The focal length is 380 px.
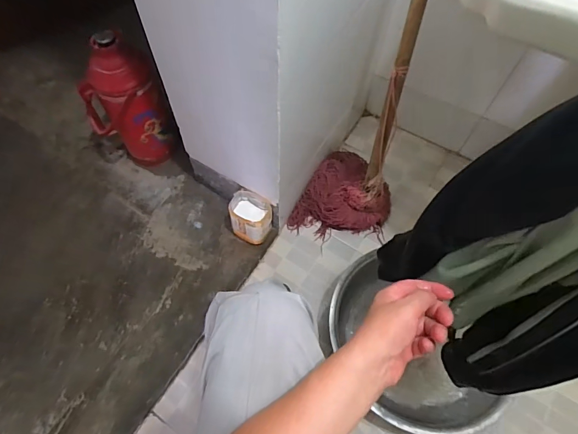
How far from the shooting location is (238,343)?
0.395 metres

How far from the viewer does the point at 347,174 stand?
102.8cm

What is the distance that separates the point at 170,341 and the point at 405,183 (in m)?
0.804

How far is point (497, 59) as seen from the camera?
3.139ft

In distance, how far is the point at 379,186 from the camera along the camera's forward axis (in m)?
0.954

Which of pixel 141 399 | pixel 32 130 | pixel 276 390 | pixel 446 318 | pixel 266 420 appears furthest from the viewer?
pixel 32 130

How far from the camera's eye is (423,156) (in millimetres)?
1165

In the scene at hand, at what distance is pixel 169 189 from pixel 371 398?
2.838 ft

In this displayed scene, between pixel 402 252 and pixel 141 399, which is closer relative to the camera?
pixel 402 252

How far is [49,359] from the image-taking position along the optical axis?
2.784 ft

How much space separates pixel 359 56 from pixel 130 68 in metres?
0.538

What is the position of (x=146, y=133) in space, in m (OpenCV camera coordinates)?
(-0.381, -0.224, 0.982)

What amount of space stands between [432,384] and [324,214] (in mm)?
465

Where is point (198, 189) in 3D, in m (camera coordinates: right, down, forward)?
(-0.268, -0.082, 1.091)

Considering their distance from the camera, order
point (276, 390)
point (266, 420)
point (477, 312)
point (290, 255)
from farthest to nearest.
point (290, 255)
point (477, 312)
point (276, 390)
point (266, 420)

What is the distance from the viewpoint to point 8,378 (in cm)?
82.3

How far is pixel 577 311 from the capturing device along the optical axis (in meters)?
0.433

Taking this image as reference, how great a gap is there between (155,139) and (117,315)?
0.475 meters

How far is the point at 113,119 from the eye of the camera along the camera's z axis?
933 mm

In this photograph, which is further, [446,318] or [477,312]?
[477,312]

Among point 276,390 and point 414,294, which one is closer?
point 276,390

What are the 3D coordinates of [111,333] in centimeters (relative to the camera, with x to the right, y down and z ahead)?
(-43.5, 28.4, 89.3)

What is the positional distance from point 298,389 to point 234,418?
71 mm
